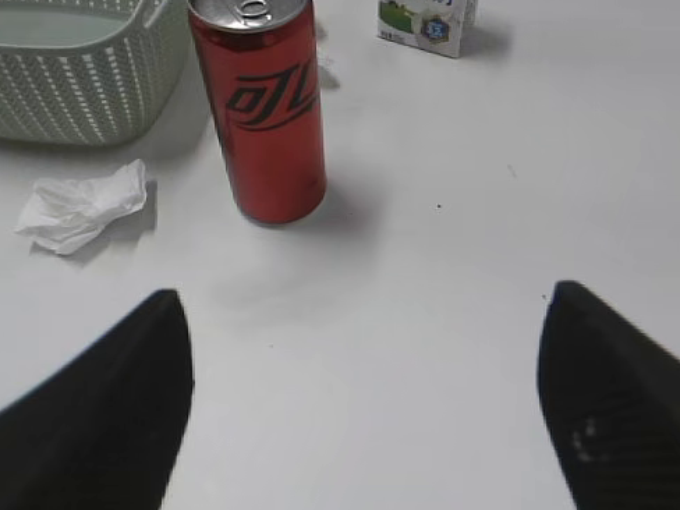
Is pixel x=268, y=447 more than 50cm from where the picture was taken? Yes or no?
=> no
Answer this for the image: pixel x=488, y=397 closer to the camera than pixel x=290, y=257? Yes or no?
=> yes
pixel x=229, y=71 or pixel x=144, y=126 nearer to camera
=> pixel x=229, y=71
